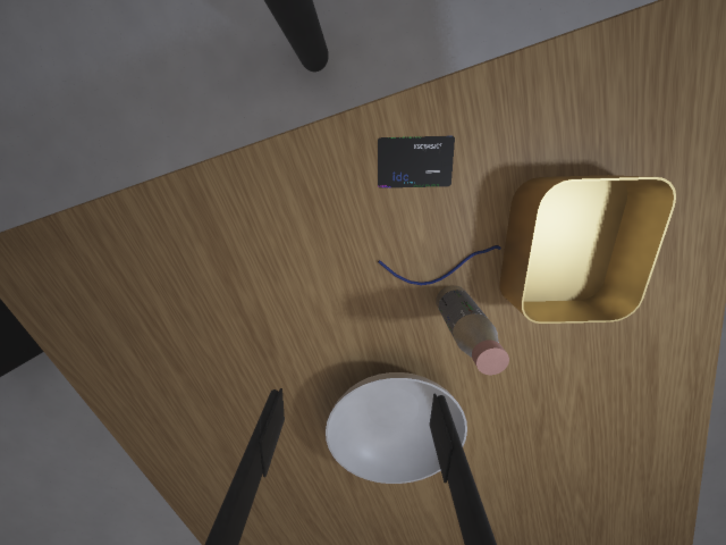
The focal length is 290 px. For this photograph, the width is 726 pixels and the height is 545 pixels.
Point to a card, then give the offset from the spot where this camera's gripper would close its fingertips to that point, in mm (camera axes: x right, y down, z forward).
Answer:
(415,161), offset (63, -191, 191)

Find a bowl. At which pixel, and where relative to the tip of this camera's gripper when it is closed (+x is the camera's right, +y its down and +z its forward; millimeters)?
[389,428], offset (46, 186, 326)

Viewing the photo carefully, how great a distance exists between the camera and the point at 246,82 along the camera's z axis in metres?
0.915

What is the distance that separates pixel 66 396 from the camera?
1.350 m

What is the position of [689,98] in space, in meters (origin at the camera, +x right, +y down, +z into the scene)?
(0.349, -0.186, 0.310)

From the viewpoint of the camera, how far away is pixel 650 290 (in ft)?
1.269

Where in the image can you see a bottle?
(472, 329)

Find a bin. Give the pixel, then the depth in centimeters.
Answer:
[583,245], 36.3 centimeters

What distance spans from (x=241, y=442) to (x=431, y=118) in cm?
55.5

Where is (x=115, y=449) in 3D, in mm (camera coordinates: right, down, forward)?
(-1254, 892, 1465)

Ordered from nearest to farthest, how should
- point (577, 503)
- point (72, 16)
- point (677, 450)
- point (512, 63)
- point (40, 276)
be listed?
1. point (512, 63)
2. point (40, 276)
3. point (677, 450)
4. point (577, 503)
5. point (72, 16)

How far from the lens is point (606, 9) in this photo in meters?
0.851

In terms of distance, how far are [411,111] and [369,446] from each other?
47.8 centimetres

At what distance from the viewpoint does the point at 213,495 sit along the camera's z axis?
52.8 cm

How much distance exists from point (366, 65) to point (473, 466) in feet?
3.512

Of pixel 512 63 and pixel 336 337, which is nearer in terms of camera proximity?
pixel 512 63

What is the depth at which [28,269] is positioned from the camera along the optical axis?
1.237 ft

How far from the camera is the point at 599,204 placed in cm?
34.5

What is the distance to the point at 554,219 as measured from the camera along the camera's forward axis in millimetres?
351

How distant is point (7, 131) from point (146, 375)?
1185mm

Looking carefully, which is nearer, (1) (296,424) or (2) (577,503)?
(1) (296,424)
